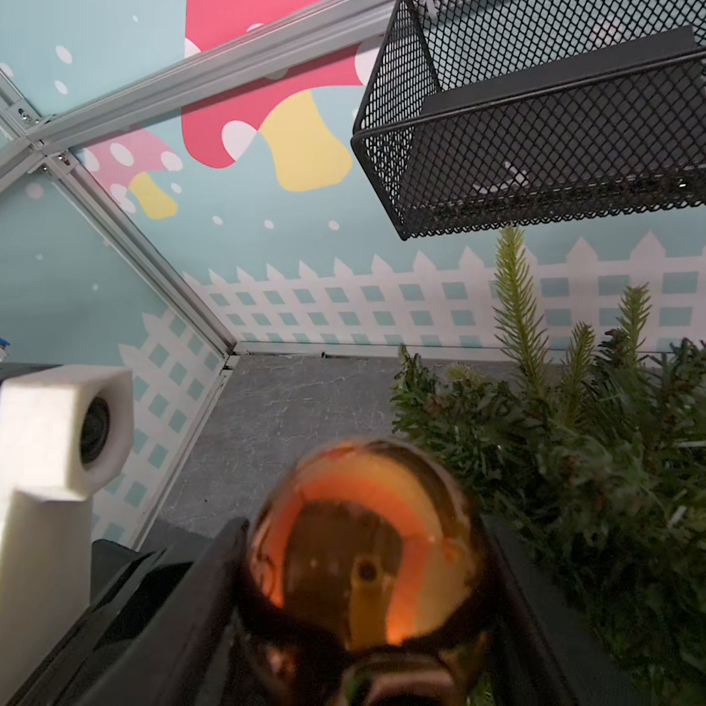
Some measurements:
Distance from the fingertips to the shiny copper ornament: 2.8 centimetres.
